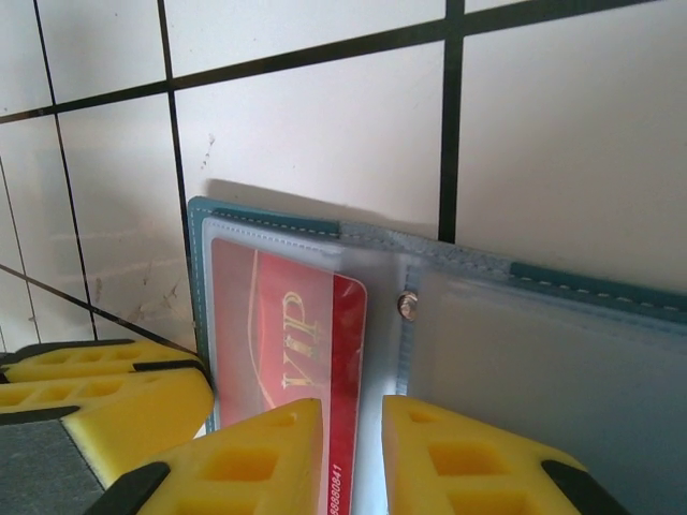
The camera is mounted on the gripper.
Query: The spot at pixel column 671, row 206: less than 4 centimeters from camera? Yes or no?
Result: no
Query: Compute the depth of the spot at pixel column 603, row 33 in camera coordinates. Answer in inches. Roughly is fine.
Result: 3 inches
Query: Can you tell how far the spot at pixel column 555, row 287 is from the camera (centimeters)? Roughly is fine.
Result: 7 centimeters
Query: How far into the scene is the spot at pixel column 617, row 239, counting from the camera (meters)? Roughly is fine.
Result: 0.07 meters
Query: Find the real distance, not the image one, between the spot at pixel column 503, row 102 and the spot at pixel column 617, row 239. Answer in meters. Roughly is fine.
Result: 0.03 meters
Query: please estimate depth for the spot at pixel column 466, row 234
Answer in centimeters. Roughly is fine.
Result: 9 centimeters
